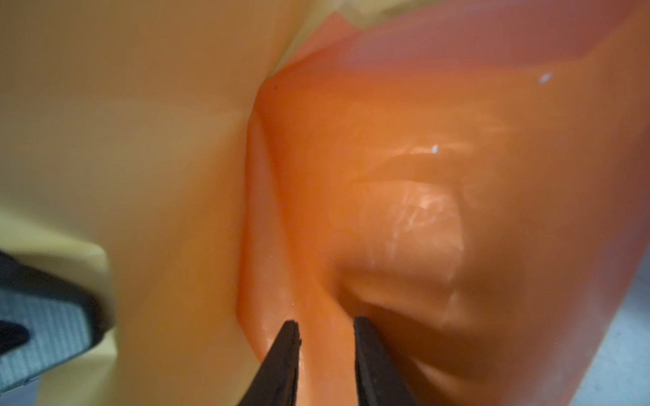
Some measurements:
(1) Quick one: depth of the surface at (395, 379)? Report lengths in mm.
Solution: 66 millimetres
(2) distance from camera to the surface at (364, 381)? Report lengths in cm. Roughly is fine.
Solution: 7 centimetres
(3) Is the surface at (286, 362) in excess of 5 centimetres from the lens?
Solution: Yep
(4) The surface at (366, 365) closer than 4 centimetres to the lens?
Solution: Nope
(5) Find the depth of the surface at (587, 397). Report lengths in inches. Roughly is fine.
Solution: 4 inches
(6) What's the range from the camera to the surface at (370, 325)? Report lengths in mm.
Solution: 89 millimetres
